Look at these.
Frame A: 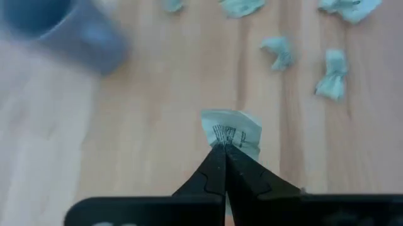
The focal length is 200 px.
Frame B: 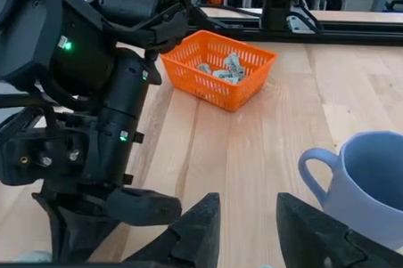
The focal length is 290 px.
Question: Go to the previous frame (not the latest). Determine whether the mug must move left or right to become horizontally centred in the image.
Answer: Right

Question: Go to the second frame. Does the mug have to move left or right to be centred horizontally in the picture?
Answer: Left

